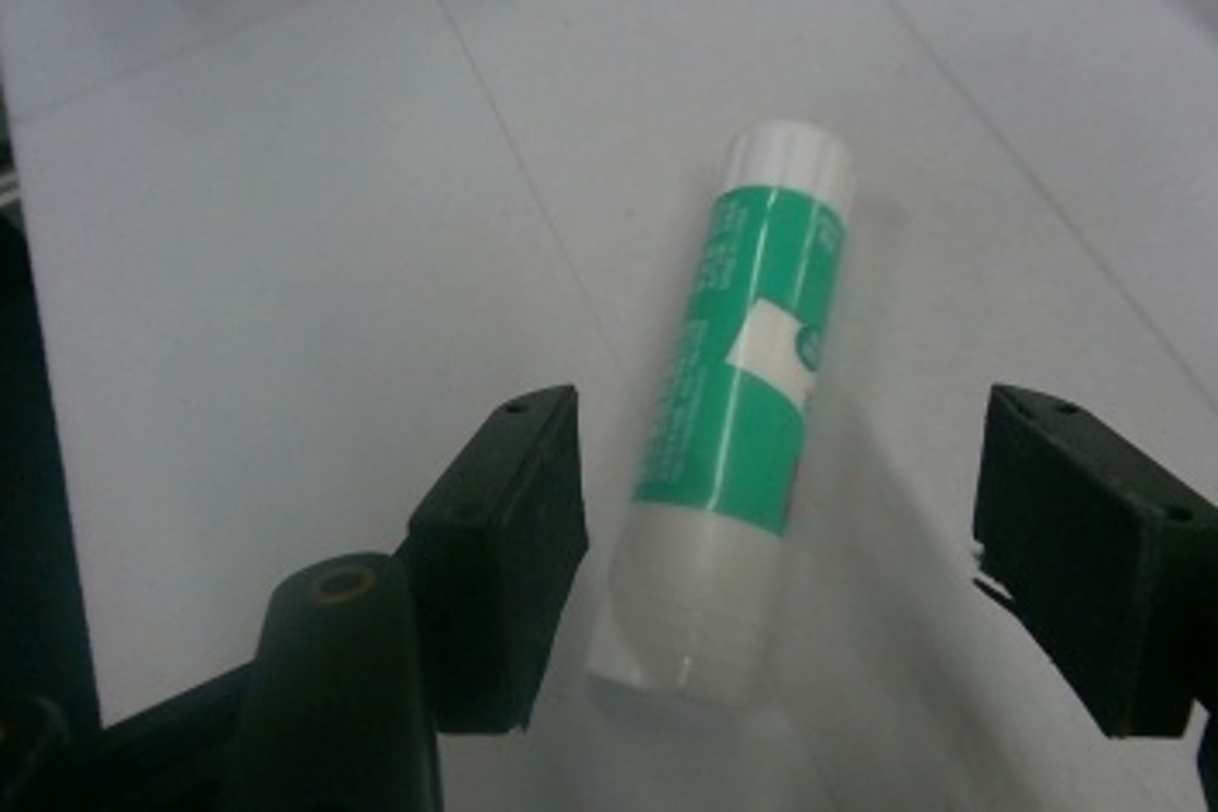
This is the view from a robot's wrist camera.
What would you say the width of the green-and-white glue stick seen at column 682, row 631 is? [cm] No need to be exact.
2 centimetres.
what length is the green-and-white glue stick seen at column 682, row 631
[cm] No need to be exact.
9 centimetres.
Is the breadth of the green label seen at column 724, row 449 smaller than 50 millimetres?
Yes.
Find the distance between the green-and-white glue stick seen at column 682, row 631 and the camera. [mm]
99 millimetres.
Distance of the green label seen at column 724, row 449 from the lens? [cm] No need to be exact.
11 centimetres.
